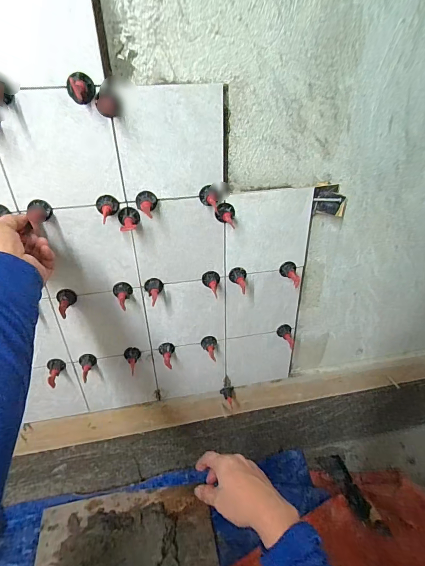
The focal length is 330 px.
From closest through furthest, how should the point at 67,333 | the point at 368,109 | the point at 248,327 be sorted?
the point at 368,109 < the point at 67,333 < the point at 248,327

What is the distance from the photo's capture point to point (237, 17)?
0.422m

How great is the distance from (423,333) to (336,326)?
274 millimetres

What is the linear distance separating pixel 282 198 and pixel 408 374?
67.4 cm

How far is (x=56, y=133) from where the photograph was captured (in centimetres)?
43.3

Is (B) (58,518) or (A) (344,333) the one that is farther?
(B) (58,518)

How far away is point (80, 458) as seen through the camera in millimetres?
826

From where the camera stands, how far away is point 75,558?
0.767 meters

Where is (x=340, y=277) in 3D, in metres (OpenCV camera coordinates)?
(0.264, -0.011, 0.685)

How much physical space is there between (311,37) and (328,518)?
102.7 centimetres

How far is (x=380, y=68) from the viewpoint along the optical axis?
0.487 metres

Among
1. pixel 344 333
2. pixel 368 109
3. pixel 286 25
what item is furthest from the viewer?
pixel 344 333

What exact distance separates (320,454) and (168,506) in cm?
46.1

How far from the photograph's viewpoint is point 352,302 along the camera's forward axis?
0.728 meters

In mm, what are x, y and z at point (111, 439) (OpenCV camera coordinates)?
(-246, 381, 805)

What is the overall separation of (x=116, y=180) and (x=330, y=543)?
3.163 feet

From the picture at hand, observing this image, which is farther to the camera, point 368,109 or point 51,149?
point 368,109

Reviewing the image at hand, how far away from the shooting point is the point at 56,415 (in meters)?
0.703

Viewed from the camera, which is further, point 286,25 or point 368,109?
point 368,109

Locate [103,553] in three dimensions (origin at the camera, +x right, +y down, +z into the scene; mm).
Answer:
(-253, 631, 772)

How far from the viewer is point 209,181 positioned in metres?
0.503

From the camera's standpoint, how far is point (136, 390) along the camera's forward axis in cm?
71.6

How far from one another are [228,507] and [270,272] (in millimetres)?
377
